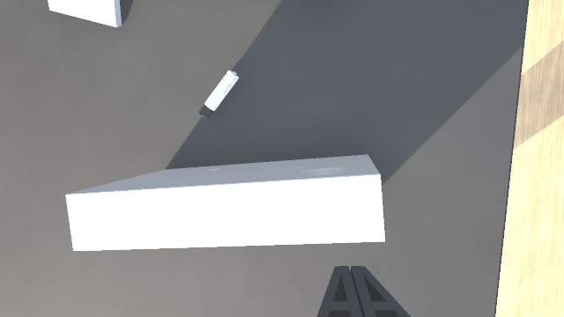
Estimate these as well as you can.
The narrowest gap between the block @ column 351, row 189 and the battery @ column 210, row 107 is 0.04 meters.
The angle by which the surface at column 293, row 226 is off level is 0 degrees.
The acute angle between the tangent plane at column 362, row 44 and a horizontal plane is 0 degrees.
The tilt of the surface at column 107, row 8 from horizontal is 26 degrees.
